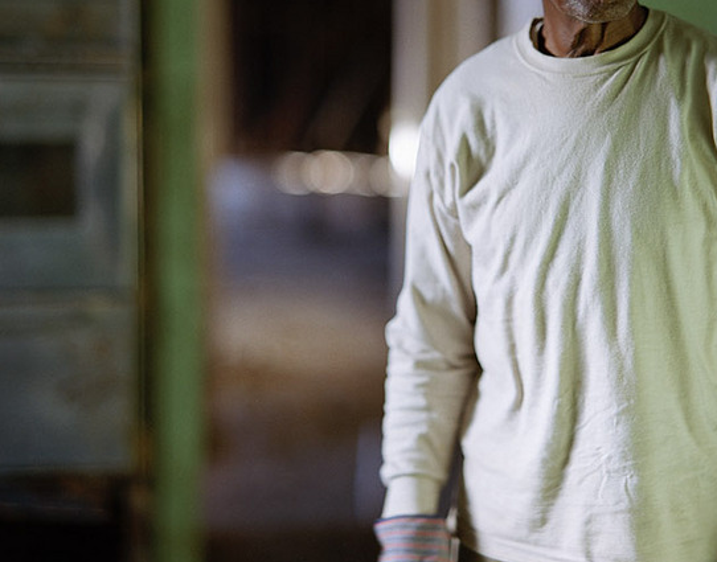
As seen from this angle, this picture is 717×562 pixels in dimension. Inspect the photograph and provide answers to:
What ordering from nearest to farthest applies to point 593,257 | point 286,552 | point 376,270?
point 593,257 → point 286,552 → point 376,270

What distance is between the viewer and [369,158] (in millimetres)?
11314

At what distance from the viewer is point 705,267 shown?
145 cm

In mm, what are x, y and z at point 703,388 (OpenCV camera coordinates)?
(484, 153, 1463)

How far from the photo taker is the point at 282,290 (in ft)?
27.1

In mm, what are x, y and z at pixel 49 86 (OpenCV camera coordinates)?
(-762, -490, 2755)

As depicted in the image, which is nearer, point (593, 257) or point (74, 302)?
point (593, 257)

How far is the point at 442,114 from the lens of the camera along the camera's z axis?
1.62 meters

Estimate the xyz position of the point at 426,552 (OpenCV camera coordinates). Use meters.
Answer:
(0.11, 0.40, 1.64)

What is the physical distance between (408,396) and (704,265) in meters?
0.52

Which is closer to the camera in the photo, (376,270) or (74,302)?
(74,302)

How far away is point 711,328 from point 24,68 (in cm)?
193

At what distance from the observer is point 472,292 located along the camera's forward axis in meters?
1.71

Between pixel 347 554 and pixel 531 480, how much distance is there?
91.7 inches

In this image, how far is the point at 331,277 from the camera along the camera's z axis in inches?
344

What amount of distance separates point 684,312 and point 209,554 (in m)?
2.71

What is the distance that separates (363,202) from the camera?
10588 millimetres

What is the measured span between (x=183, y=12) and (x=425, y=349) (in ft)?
5.36

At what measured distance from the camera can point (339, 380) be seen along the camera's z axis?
5800 millimetres

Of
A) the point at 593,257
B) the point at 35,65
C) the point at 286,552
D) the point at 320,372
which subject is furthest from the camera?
the point at 320,372

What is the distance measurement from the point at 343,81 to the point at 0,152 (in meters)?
9.04

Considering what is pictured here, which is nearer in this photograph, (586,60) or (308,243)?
(586,60)

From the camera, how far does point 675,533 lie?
4.84 ft
